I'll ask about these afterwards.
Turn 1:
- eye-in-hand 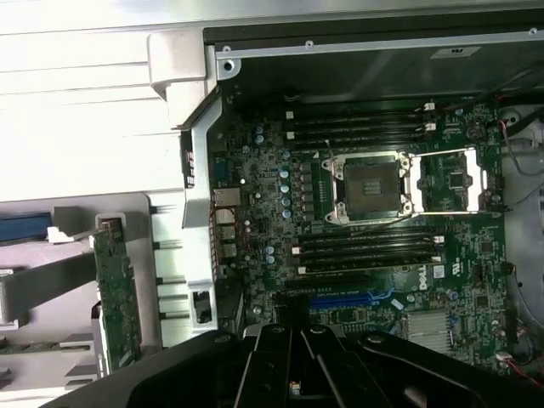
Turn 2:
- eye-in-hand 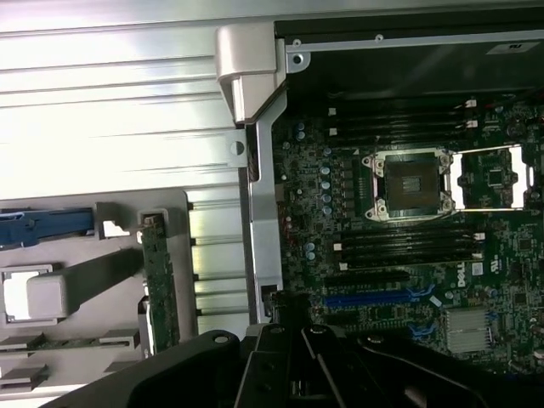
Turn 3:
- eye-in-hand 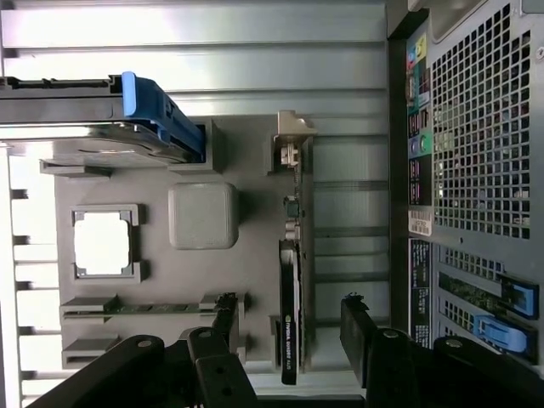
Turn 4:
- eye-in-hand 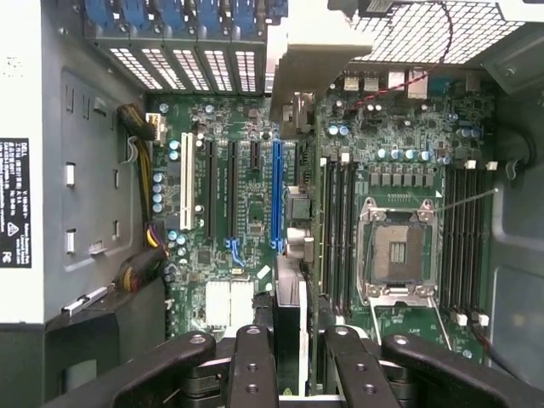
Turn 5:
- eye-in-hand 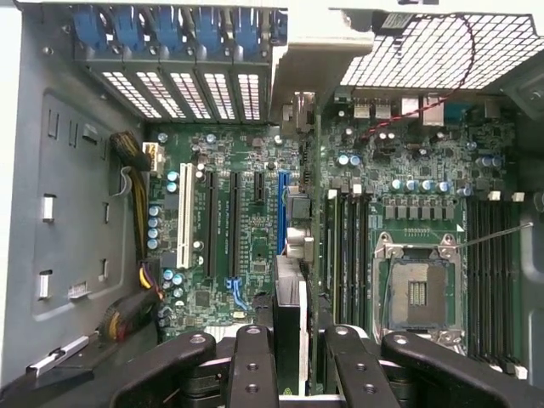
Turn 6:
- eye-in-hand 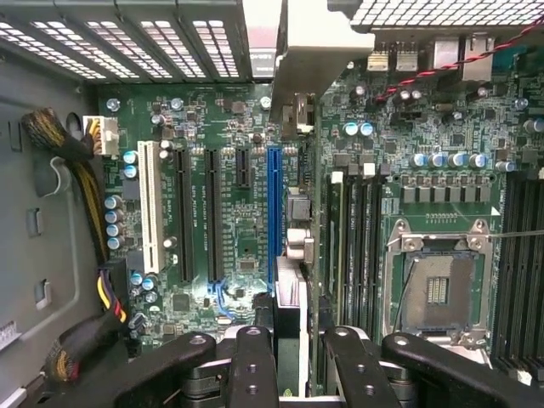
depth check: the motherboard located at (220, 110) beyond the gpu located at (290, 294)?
Yes.
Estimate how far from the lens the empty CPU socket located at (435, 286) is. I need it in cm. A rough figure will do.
24 cm.
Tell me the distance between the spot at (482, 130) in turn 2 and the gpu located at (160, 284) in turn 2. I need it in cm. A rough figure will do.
36 cm.
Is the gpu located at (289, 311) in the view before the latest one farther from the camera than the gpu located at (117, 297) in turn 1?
No.
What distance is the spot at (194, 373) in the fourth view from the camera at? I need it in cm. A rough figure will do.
9 cm.
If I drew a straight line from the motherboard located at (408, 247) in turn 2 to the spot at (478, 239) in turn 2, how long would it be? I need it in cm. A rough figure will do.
7 cm.
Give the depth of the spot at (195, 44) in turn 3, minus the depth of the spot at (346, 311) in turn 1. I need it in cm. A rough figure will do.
-7 cm.
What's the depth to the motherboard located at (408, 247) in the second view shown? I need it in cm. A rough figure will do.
35 cm.
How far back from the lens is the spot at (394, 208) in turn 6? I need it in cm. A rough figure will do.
23 cm.
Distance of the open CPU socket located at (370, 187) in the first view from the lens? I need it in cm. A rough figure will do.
35 cm.
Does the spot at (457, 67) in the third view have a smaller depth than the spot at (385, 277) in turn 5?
Yes.
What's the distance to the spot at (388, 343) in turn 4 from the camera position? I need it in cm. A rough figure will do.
10 cm.
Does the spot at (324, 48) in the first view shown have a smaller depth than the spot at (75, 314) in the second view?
Yes.
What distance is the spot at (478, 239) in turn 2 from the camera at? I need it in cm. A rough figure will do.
34 cm.
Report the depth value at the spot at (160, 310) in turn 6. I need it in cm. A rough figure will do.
24 cm.
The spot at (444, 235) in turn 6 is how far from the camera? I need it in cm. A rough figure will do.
22 cm.
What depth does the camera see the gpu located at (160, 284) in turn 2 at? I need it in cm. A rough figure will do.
31 cm.
